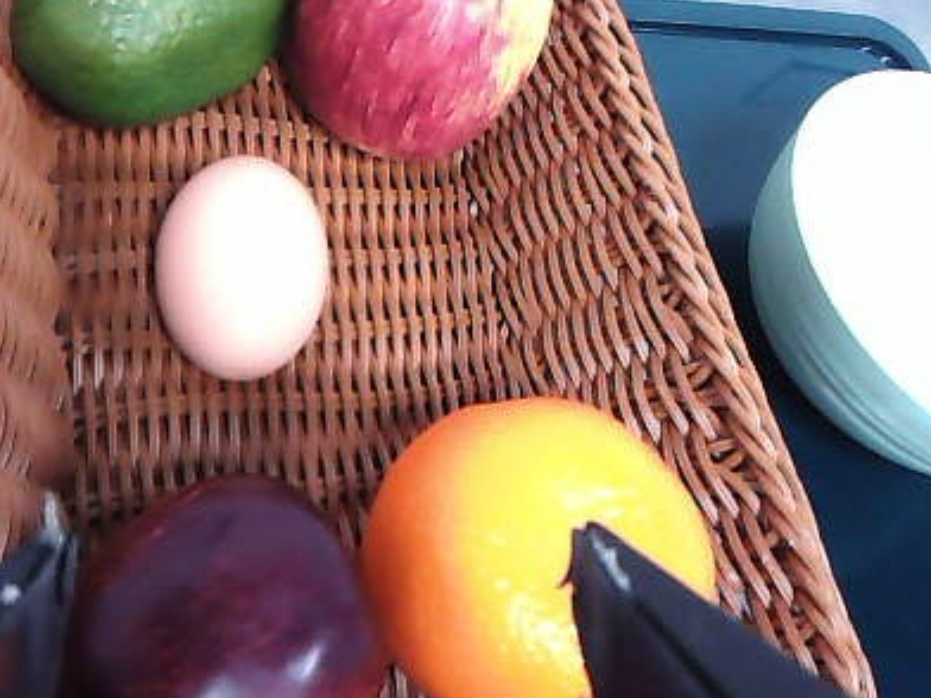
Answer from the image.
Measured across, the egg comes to 1.7 inches.
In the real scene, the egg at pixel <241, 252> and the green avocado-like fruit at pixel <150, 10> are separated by 2.6 inches, point to point.
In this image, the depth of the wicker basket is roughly 12.6 inches.
